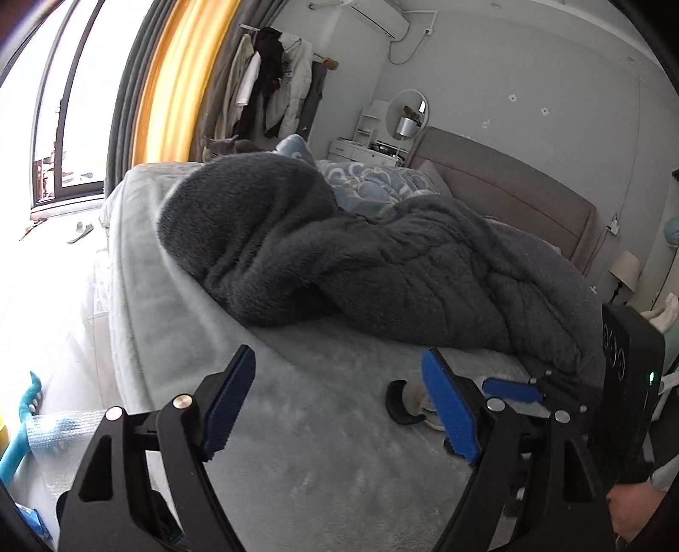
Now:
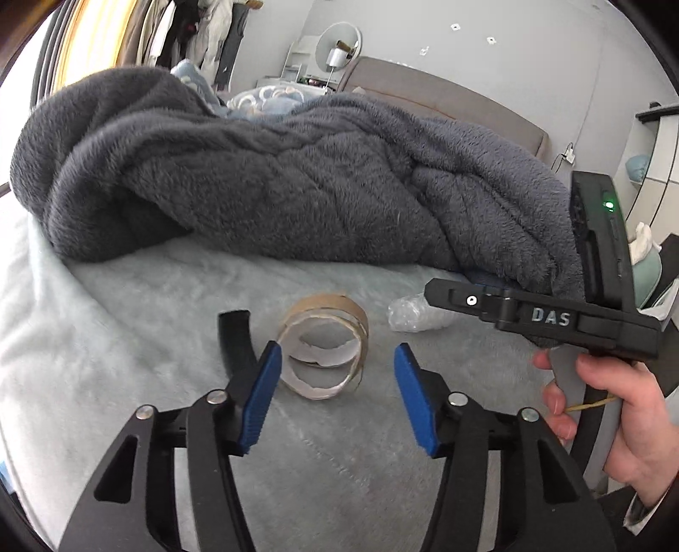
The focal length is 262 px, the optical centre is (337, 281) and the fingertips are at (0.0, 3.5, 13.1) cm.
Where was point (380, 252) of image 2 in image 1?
[465, 341]
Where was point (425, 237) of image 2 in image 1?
[495, 331]
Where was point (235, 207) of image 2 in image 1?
[390, 311]
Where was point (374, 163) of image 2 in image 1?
[467, 275]
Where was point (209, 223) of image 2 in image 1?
[371, 318]
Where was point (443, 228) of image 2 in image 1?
[506, 322]
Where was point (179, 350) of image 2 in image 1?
[359, 400]
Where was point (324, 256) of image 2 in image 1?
[431, 343]
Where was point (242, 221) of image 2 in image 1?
[392, 319]
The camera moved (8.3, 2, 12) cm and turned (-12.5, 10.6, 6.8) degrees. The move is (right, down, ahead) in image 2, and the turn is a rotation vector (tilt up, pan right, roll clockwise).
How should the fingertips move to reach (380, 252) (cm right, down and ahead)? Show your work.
In image 1: (465, 341)
Lens distortion: too large to triangulate
Estimated depth ≈ 27.4 cm
Right of the camera = (x - centre x) × depth / focal length = (380 - 337) × 27.4 / 262 = 4.5 cm
Down from the camera = (y - centre y) × depth / focal length = (252 - 281) × 27.4 / 262 = -3.0 cm
Offset = (right, down, depth) - fingertips = (4.5, -3.0, 27.4) - (0.0, 3.5, 13.1) = (4.5, -6.5, 14.3) cm
Between the fingers? no
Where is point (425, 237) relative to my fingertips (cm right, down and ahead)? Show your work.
In image 1: (495, 331)
Lens distortion: too large to triangulate
Estimated depth ≈ 28.8 cm
Right of the camera ≈ 10.2 cm
Down from the camera ≈ -5.0 cm
Offset = (right, down, depth) - fingertips = (10.2, -5.0, 28.8) - (0.0, 3.5, 13.1) = (10.2, -8.5, 15.7) cm
Between the fingers? no
